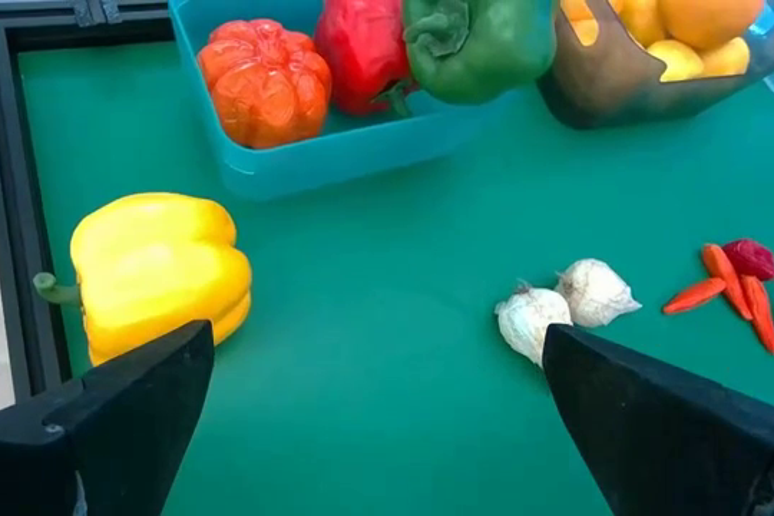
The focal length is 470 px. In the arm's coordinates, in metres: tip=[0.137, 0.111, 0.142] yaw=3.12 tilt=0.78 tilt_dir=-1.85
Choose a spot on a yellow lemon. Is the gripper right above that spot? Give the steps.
Yellow lemon: at (678, 56)
Spot straight below the gripper: (270, 407)
Gap right in the image ≈ 0.299 m
Gap up in the image ≈ 0.262 m
Image right, in the arm's axes = (cos(yaw), sin(yaw)) = (cos(3.12), sin(3.12)) = (-1.000, 0.022)
Image up, in the arm's axes = (-sin(yaw), cos(yaw)) = (-0.022, -1.000)
Move = gap right · image right + gap up · image up = 0.299 · (-1.000, 0.022) + 0.262 · (-0.022, -1.000) = (-0.305, -0.255) m
New position = tip + move = (0.137, 0.111) + (-0.305, -0.255) = (-0.168, -0.144) m
Length of the move = √((-0.305)² + (-0.255)²) = 0.398 m
Lined up (within 0.02 m)? 0.398 ≥ 0.02, so no
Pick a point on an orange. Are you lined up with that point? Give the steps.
Orange: at (694, 26)
Spot straight below the gripper: (270, 407)
Gap right in the image ≈ 0.306 m
Gap up in the image ≈ 0.281 m
Image right, in the arm's axes = (cos(yaw), sin(yaw)) = (cos(3.12), sin(3.12)) = (-1.000, 0.022)
Image up, in the arm's axes = (-sin(yaw), cos(yaw)) = (-0.022, -1.000)
Move = gap right · image right + gap up · image up = 0.306 · (-1.000, 0.022) + 0.281 · (-0.022, -1.000) = (-0.312, -0.274) m
New position = tip + move = (0.137, 0.111) + (-0.312, -0.274) = (-0.175, -0.163) m
Length of the move = √((-0.312)² + (-0.274)²) = 0.415 m
Lined up (within 0.02 m)? 0.415 ≥ 0.02, so no
